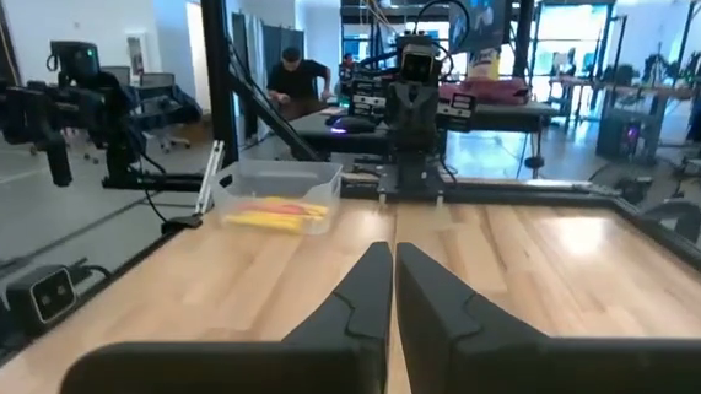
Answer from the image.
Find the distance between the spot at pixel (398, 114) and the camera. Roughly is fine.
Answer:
22 in
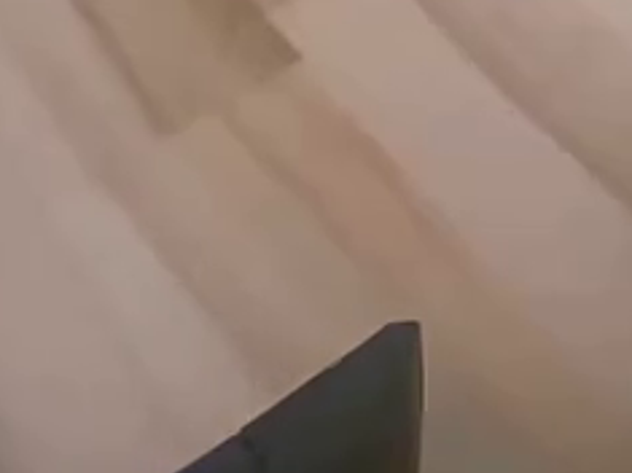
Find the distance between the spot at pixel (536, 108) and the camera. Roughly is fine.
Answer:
5 in
